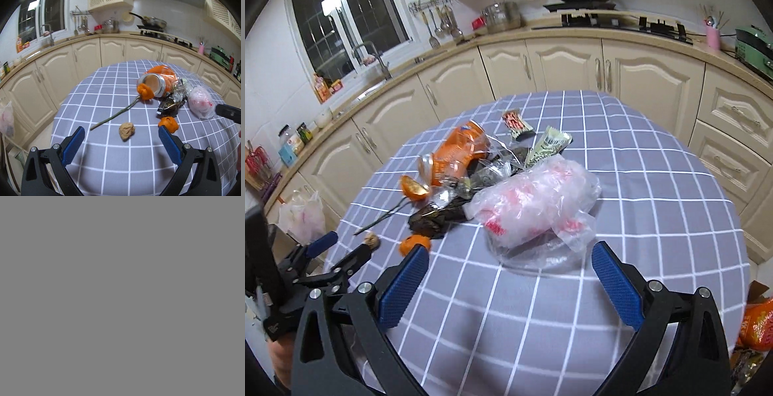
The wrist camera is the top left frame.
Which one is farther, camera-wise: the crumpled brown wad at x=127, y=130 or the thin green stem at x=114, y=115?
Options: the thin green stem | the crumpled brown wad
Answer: the thin green stem
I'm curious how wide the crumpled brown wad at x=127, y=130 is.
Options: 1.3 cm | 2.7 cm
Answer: 2.7 cm
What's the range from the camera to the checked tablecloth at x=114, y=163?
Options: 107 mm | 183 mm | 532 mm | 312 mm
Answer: 107 mm
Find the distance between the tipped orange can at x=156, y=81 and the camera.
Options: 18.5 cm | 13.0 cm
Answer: 18.5 cm
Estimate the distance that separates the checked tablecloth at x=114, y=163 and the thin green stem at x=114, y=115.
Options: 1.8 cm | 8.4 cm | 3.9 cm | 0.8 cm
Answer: 8.4 cm
